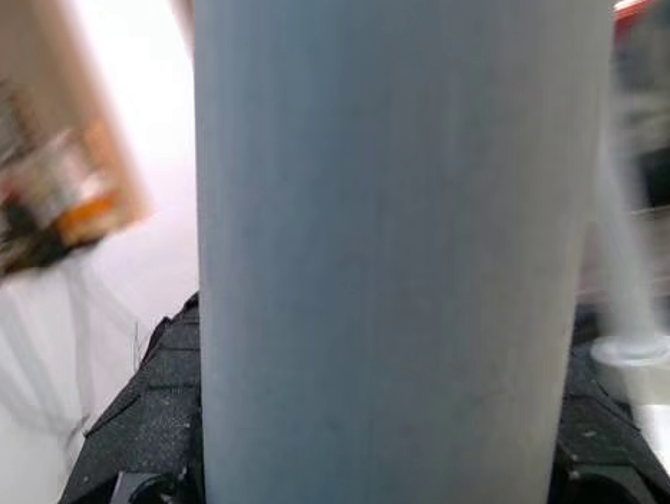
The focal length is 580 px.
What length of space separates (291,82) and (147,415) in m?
0.041

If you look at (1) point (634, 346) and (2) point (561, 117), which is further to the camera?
(1) point (634, 346)

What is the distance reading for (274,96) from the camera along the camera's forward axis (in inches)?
2.01

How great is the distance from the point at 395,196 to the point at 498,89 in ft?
0.041

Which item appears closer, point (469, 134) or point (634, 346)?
point (469, 134)

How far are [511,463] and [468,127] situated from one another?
33mm

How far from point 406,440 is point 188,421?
0.082 feet

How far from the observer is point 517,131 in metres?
0.052

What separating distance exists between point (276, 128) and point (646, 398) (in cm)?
47.3

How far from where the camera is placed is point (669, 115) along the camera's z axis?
2.971 feet

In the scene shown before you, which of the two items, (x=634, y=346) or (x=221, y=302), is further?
(x=634, y=346)

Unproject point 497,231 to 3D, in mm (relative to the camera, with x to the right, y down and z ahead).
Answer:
(14, -2, 54)

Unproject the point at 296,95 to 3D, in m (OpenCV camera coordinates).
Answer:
(-0.003, -0.014, 0.050)

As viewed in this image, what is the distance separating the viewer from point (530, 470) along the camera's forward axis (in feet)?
0.200

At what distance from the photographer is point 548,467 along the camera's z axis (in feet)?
0.210

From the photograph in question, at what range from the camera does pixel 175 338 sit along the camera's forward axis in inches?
3.24

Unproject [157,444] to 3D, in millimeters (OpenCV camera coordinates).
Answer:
(-19, 21, 62)

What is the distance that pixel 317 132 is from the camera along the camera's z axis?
5.1 cm

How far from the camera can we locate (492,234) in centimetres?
5.4

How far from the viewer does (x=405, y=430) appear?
0.181ft
